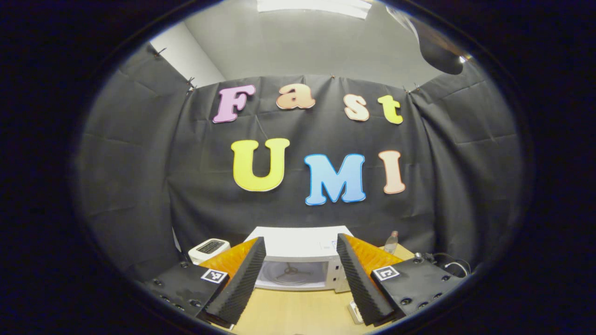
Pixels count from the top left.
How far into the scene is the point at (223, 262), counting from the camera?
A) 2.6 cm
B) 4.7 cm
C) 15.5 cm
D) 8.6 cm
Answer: D
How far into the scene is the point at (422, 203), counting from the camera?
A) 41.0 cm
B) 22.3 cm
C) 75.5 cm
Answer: C
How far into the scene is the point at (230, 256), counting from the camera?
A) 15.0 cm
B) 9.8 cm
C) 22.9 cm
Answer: B
